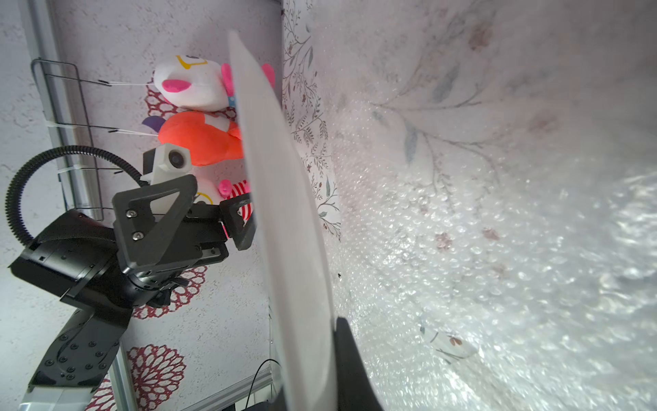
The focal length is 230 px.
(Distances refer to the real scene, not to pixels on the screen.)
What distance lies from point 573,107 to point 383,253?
190 millimetres

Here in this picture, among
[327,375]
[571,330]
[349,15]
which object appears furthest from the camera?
[349,15]

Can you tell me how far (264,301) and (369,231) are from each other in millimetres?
567

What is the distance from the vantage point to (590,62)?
124 millimetres

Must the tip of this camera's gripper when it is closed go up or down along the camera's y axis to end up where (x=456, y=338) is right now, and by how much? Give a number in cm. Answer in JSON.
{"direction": "down", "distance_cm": 6.2}

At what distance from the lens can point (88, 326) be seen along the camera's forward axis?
0.728 feet

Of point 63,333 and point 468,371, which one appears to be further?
point 63,333

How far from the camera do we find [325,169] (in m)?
0.369

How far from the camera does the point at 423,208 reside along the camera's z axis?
0.220 m

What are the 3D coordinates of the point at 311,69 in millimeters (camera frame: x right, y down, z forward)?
(-24, -202, 379)

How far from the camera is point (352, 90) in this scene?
29.3 cm

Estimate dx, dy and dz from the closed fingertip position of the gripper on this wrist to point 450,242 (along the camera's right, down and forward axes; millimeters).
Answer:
(109, -17, 105)

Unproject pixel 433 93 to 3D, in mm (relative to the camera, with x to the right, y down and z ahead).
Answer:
(95, -88, 202)

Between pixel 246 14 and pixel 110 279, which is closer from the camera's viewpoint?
pixel 110 279

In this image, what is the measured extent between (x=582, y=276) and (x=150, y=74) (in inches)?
25.24

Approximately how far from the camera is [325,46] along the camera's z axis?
1.112ft

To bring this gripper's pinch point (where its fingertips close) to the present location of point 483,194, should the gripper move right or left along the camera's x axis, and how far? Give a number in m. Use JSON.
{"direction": "right", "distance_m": 0.120}

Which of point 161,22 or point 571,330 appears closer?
point 571,330

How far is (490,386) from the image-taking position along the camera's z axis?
183mm

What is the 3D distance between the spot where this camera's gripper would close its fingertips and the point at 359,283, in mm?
230

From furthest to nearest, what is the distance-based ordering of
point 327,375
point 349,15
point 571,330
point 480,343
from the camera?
point 349,15 > point 480,343 > point 571,330 > point 327,375

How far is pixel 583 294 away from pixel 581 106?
101 mm

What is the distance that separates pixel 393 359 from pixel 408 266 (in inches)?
4.52

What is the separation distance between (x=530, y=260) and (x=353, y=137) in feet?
0.695

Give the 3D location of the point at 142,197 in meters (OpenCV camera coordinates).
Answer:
(-0.147, -0.003, 0.184)

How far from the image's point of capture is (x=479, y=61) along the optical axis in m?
0.169

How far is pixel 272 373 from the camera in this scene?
2.578ft
